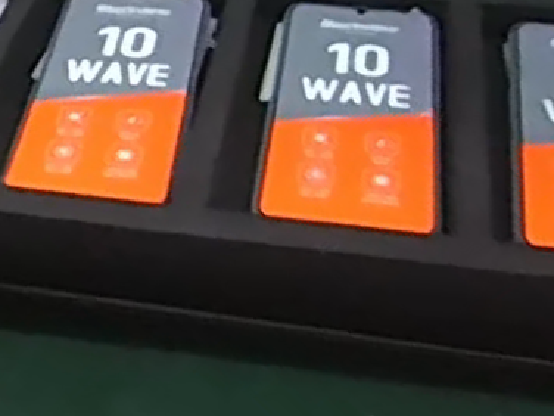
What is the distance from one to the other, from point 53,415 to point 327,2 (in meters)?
0.264

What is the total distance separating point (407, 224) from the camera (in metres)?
0.474

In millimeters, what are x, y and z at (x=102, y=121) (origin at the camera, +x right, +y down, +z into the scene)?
(-83, -41, 517)

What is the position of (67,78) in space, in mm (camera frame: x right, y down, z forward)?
(-104, -64, 539)

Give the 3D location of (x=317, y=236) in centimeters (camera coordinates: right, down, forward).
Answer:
(1.6, 1.1, 46.1)

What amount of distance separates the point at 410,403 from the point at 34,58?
24.6 centimetres

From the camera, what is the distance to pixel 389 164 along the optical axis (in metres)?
0.504

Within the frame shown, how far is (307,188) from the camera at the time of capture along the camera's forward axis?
487 mm

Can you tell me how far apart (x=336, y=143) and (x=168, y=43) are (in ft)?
0.361

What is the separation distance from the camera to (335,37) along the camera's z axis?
22.63 inches

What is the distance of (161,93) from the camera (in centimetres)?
53.5

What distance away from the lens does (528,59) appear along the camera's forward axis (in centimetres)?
56.7

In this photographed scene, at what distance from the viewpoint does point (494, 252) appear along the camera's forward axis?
456mm

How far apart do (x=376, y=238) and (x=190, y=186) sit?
0.266 ft

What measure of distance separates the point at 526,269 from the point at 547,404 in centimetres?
7.2

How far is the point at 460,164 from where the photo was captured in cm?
50.3

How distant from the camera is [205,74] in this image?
1.790 feet

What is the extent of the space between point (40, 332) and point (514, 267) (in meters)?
0.209
